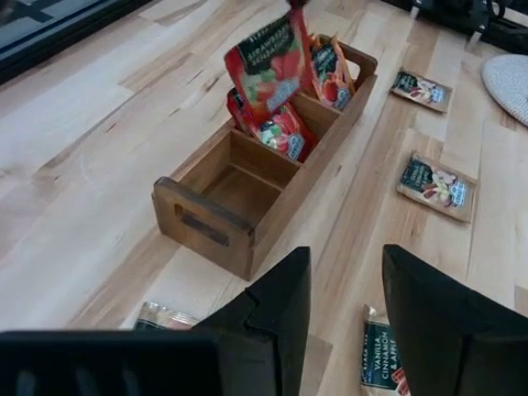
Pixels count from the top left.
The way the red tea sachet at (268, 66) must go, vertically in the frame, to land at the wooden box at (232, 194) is down.
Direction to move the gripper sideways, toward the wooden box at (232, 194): left.
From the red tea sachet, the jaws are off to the right as seen in the photo.
